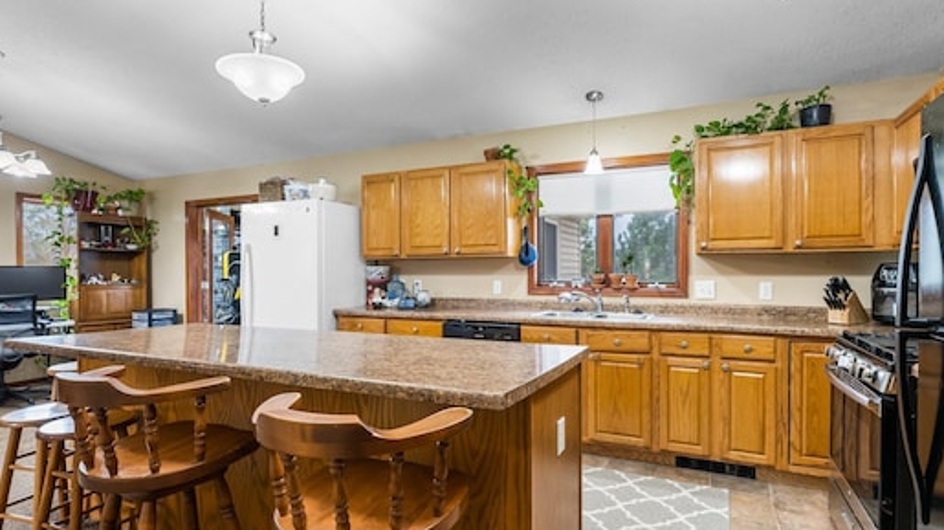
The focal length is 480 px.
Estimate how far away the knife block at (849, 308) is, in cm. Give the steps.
Edge pixels: (826, 314), (868, 314)
Physical span ≈ 25.0 cm
Apparent span = 868 - 826 = 42 px
Distance from the camera = focal length × physical span / apparent span = 480 × 25.0 / 42 = 285.7 cm
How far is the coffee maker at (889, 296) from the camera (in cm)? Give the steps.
Edge pixels: (893, 262), (893, 324)
Physical span ≈ 36.4 cm
Apparent span = 324 - 262 = 62 px
Distance from the camera = focal length × physical span / apparent span = 480 × 36.4 / 62 = 281.8 cm
